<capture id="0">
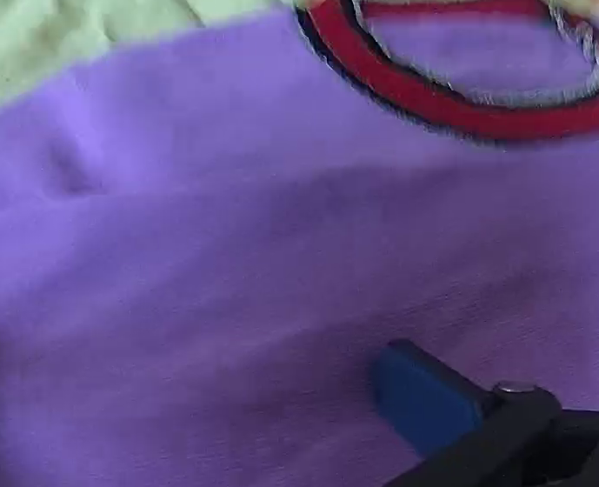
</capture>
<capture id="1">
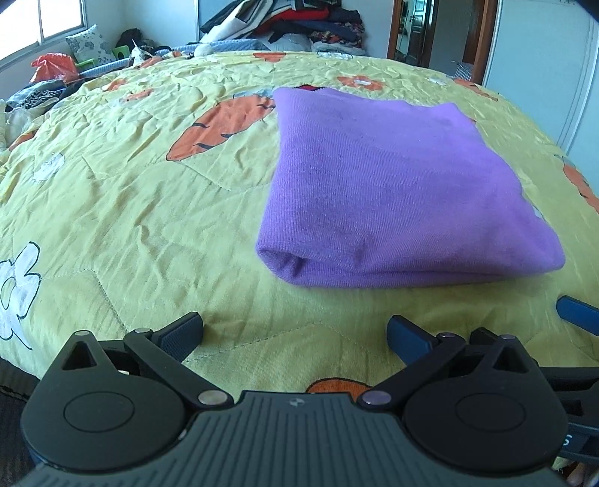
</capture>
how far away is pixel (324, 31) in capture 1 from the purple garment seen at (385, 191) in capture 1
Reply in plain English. It comes to 2.096 m.
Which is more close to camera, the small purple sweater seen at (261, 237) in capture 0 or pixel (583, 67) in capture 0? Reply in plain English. The small purple sweater seen at (261, 237) in capture 0 is closer.
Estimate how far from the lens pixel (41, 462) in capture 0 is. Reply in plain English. 0.118 m from the camera.
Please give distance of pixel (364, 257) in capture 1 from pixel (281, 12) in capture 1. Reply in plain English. Looks like 2.099 m.
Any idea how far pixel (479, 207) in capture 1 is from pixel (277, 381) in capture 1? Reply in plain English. It's about 0.191 m.
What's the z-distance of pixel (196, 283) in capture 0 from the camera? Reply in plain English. Somewhere near 0.155 m.
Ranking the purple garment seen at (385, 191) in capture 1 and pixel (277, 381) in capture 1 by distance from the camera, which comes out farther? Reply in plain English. It would be the purple garment seen at (385, 191) in capture 1.
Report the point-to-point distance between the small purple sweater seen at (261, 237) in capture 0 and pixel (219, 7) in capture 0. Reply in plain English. 0.131 m
